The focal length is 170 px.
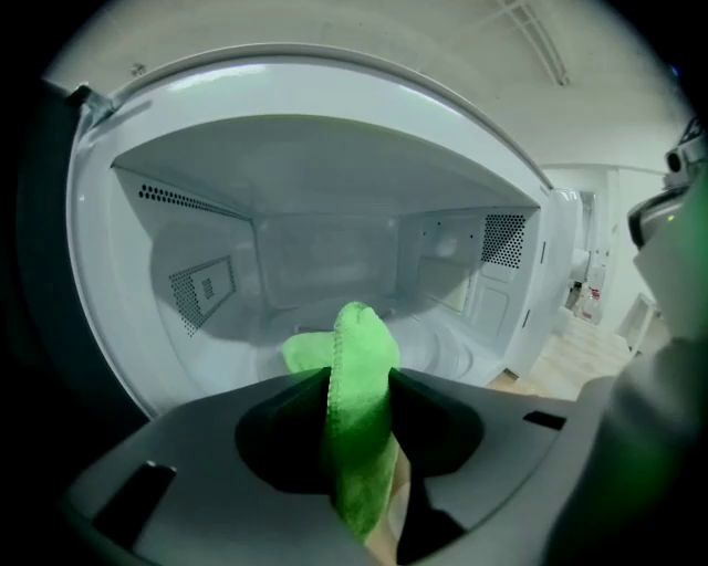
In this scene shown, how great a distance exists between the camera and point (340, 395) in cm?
7.8

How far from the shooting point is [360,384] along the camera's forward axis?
3.25 inches

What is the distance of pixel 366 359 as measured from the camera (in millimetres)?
89

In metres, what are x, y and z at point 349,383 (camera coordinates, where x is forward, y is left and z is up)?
(0.082, 0.004, -0.053)

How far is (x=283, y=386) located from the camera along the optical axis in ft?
0.219

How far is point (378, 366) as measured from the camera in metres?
0.090

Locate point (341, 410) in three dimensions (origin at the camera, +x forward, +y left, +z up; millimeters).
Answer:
(75, 8, -67)

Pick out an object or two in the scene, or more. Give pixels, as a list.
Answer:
- glass turntable plate [448,353]

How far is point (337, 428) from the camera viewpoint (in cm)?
7.3

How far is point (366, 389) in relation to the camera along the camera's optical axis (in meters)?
0.082

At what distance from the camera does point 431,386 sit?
66 mm
